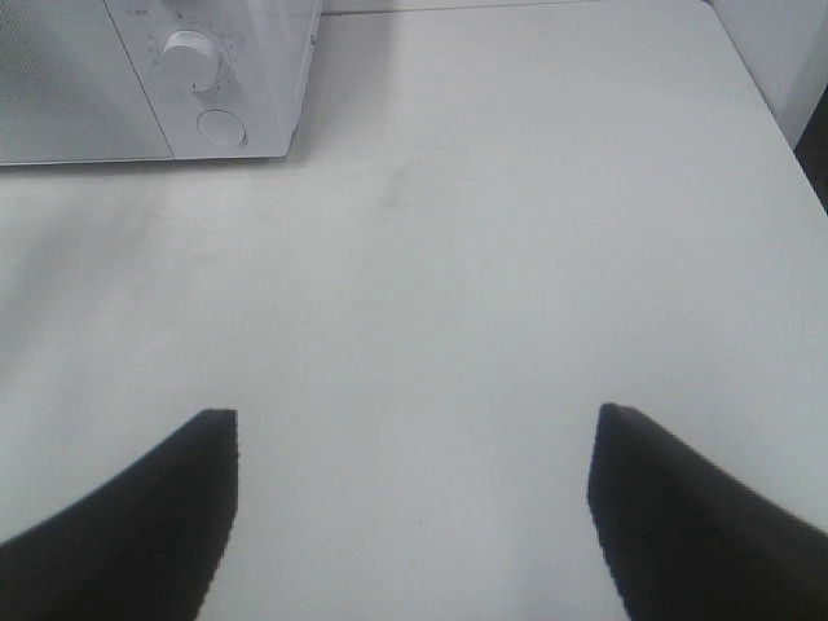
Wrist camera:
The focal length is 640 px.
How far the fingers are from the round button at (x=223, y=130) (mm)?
Around 422 millimeters to the round button at (x=223, y=130).
